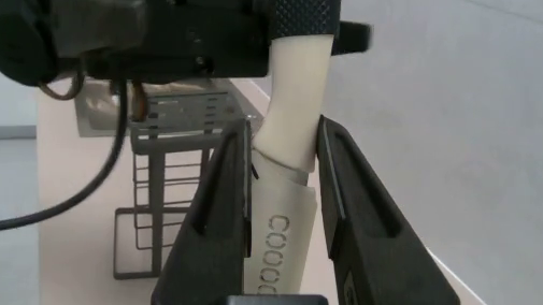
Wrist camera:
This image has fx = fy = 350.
Prompt: Estimate the distance between the camera and the spot at pixel column 540, row 265. Report lengths in cm.
Response: 51.0

Prompt: Estimate the distance between the camera and the spot at pixel column 485, row 259. Report lengths in cm.
Response: 56.8

Prompt: Estimate the distance between the camera and the spot at pixel column 300, row 133. Report lengths in cm.
Response: 11.5

